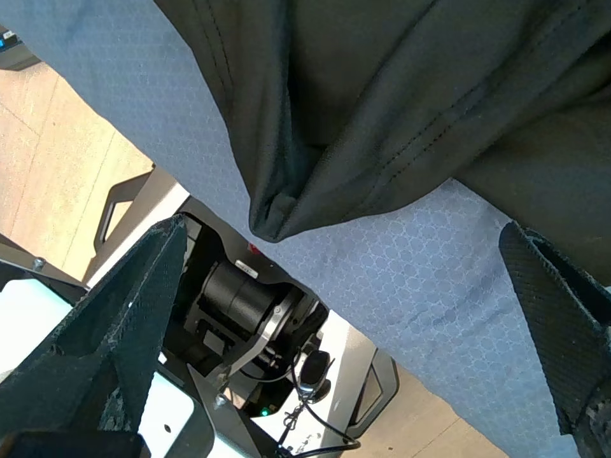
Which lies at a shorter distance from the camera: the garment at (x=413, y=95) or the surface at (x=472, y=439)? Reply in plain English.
The nearer one is the garment at (x=413, y=95).

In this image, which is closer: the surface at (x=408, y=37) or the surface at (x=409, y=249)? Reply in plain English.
The surface at (x=408, y=37), I think.

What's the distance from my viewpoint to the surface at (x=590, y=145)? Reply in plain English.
It's about 0.147 meters away.

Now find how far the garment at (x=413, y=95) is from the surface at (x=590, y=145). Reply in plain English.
Around 0.067 meters.

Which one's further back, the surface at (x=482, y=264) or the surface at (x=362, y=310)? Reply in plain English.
The surface at (x=362, y=310) is the farther one.

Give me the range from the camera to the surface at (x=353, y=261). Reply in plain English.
About 0.224 meters.

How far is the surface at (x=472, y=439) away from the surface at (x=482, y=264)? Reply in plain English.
Close to 0.844 meters.

